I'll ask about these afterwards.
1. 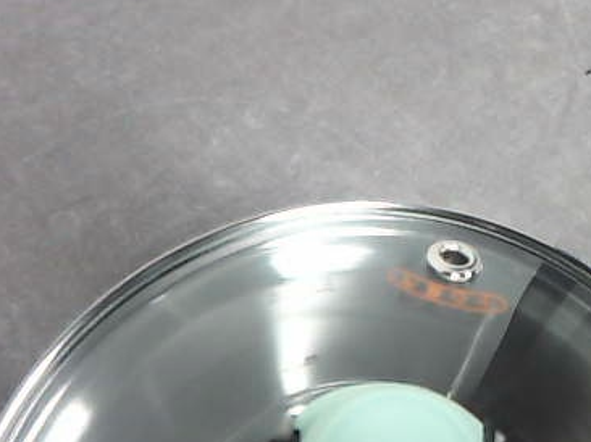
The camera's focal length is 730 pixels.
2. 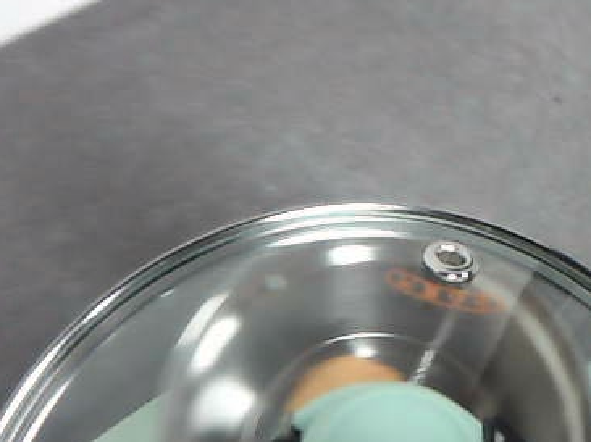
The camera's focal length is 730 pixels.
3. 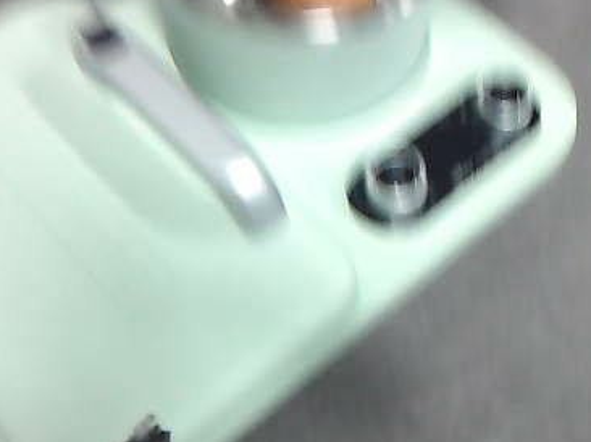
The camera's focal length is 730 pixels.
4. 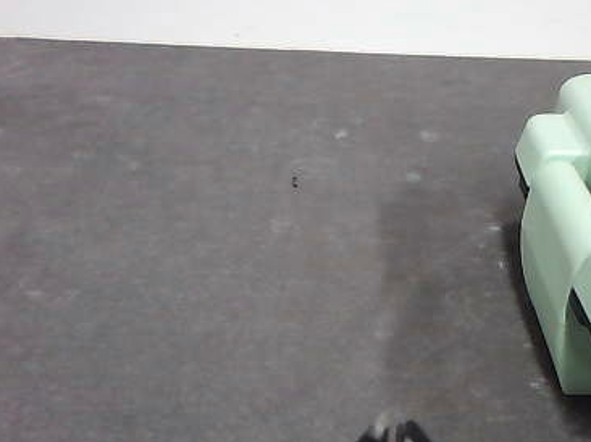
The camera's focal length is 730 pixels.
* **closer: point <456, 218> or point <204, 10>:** point <456, 218>
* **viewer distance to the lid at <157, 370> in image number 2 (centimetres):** 16.6
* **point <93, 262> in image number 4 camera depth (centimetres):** 38.9
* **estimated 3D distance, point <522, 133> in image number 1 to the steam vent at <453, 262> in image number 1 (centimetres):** 21.9
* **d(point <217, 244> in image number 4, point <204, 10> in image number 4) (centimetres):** 36.1
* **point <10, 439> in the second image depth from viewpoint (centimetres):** 15.1
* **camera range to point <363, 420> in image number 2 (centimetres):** 10.7
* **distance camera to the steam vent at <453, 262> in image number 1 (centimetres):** 17.9
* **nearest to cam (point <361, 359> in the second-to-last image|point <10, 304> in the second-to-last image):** point <10, 304> in the second-to-last image
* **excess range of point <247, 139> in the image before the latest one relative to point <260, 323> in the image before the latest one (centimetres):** 7.7
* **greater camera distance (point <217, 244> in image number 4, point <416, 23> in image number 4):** point <416, 23> in image number 4
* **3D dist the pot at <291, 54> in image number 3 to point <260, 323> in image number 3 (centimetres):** 12.8
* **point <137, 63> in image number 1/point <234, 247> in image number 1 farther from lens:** point <137, 63> in image number 1
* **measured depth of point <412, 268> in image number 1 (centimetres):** 18.0
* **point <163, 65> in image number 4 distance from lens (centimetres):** 66.9
